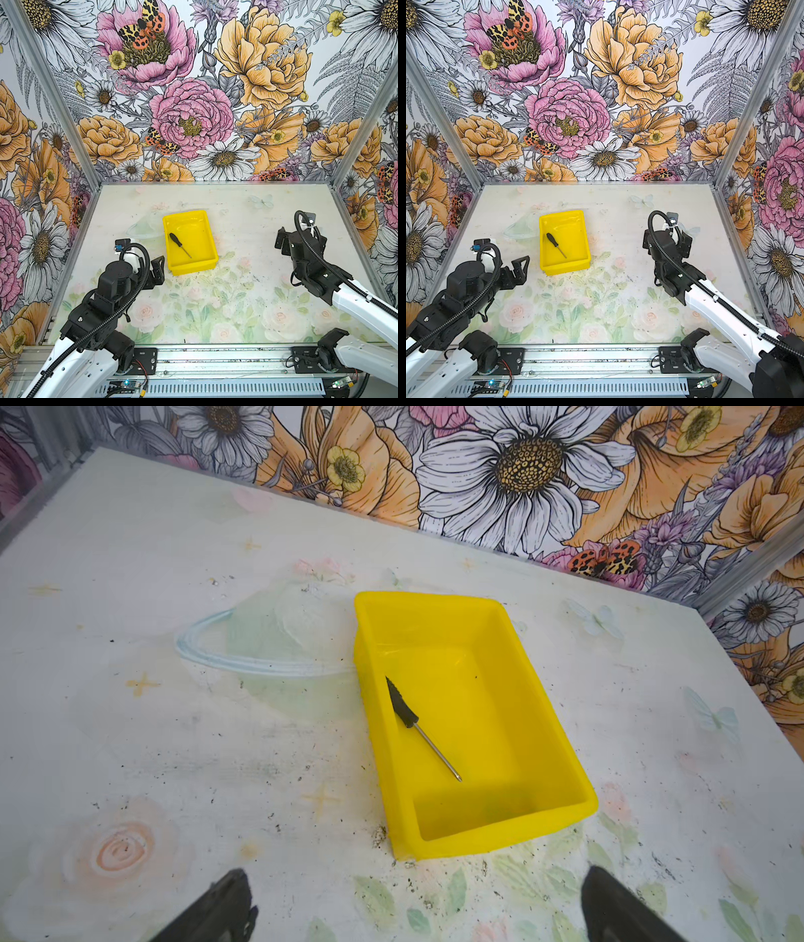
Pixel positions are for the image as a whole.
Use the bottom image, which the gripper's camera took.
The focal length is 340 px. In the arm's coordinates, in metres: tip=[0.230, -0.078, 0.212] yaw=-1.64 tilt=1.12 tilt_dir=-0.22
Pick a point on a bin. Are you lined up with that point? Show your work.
Bin: pixel (496, 834)
Going straight down, the gripper lands at: (333, 938)
Error right in the image ~ 0.104 m
Error up in the image ~ 0.058 m
Image right, in the arm's axes = (cos(yaw), sin(yaw)) = (cos(-1.64), sin(-1.64)) = (-0.069, -0.998)
Image up, in the arm's axes = (-sin(yaw), cos(yaw)) = (0.998, -0.069)
Move = error right * image right + error up * image up = 0.104 * (-0.069, -0.998) + 0.058 * (0.998, -0.069) = (0.051, -0.108) m
Goal = tip + move = (0.230, -0.078) + (0.051, -0.108) = (0.281, -0.186) m
Length of the move = sqrt(0.051**2 + (-0.108)**2) = 0.119 m
Lined up (within 0.02 m)? 0.119 >= 0.02, so no
